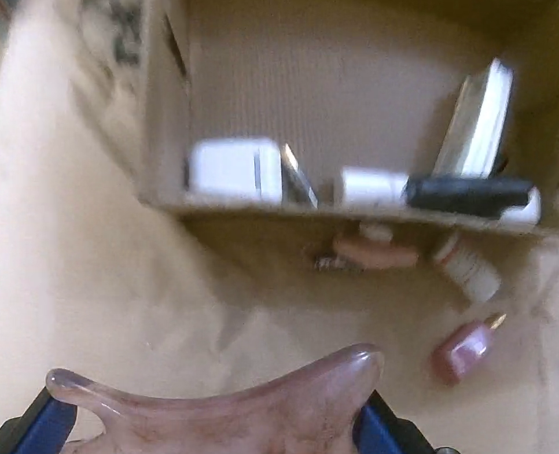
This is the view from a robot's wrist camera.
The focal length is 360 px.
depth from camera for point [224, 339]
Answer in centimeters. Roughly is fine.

Approximately 18 cm

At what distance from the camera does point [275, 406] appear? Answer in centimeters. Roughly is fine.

Approximately 9 cm

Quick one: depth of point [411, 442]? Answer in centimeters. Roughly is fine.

Approximately 8 cm

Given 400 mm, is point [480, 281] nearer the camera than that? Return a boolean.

True

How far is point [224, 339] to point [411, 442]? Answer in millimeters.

Approximately 127 mm

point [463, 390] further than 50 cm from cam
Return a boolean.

False

